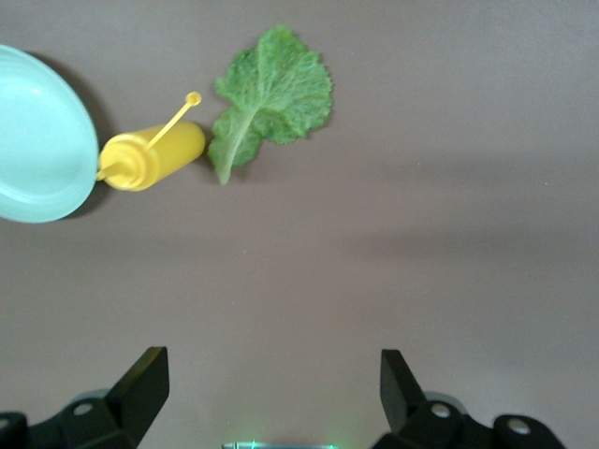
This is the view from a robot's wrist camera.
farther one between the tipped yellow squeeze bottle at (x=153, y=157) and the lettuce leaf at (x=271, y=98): The lettuce leaf
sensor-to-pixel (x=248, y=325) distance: 52.3 centimeters
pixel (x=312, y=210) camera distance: 45.6 centimeters
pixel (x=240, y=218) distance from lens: 46.2 centimeters
